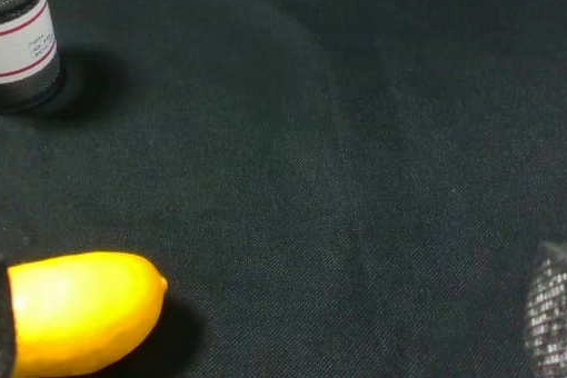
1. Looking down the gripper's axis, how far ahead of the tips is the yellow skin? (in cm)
18.4 cm
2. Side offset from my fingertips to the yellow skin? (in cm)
Left 8.2 cm
